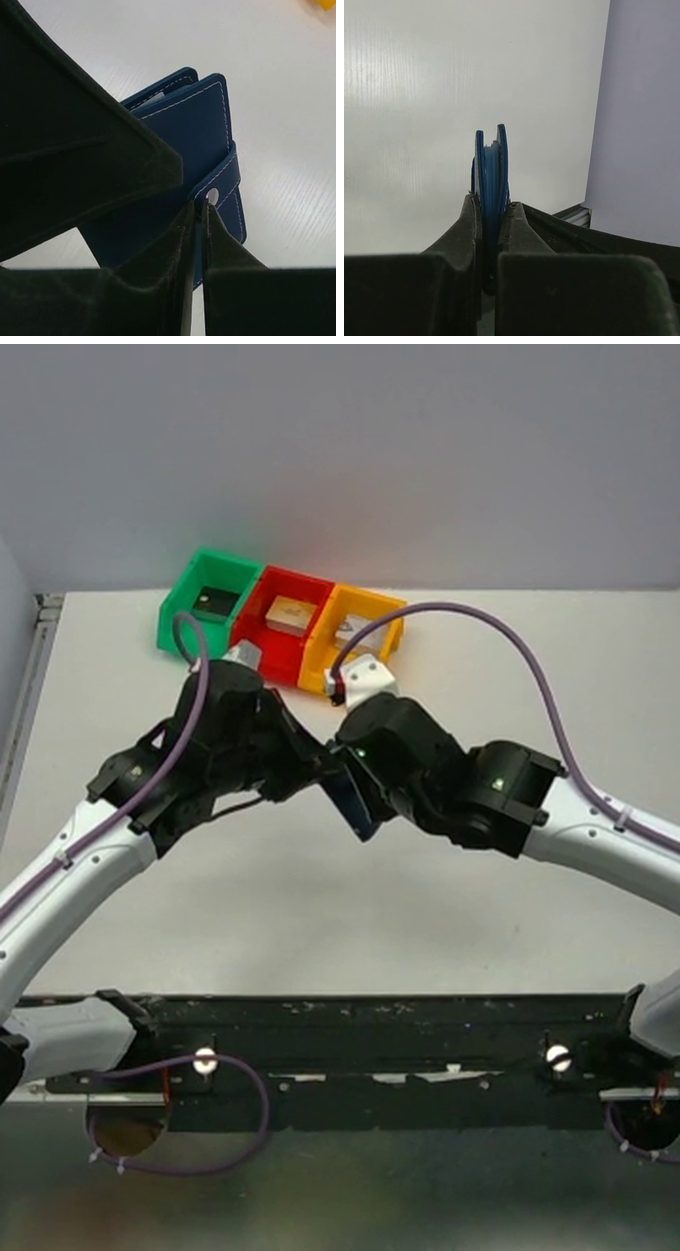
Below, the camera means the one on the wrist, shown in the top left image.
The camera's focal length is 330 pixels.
Which one are the fingertips closer to: the navy cover at (194, 134) or the little metal snap at (212, 193)?
Answer:
the little metal snap
